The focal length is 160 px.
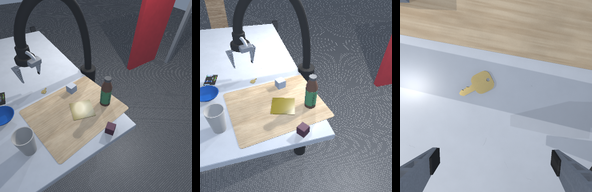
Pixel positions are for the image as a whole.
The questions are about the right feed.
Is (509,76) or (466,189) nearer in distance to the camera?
(509,76)

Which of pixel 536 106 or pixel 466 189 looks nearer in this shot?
pixel 536 106

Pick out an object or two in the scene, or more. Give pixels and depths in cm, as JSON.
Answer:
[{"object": "key", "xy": [479, 84], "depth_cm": 18.2}]

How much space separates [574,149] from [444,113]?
0.171 meters

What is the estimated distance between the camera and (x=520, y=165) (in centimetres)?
20.5

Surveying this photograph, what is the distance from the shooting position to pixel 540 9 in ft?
0.548

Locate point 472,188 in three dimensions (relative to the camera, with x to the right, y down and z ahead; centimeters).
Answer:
(-3.1, 12.5, 21.3)

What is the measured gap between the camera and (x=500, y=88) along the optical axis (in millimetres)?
186

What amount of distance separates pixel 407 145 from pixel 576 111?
0.217 m

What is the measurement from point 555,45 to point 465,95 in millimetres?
118

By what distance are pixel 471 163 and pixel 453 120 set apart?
62mm

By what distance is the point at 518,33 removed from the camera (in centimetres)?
17.2

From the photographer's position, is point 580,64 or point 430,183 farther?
point 430,183

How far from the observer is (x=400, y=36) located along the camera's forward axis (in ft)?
0.584

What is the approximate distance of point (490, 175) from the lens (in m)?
0.209

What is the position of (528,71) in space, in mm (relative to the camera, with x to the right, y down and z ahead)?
(38, -29, 182)

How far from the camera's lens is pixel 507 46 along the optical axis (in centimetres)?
17.5

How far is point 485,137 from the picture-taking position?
0.199 meters
